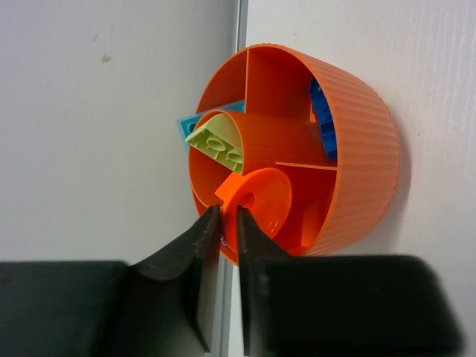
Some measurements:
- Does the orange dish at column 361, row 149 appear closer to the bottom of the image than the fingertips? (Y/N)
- N.
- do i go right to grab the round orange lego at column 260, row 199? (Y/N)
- Y
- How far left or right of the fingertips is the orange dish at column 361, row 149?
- 6.9 centimeters right, approximately.
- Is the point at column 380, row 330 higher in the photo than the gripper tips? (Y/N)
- N.
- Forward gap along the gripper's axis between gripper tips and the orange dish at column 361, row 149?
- The orange dish at column 361, row 149 is 2.5 centimeters ahead.
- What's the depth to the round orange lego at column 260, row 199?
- 15.3 centimeters.
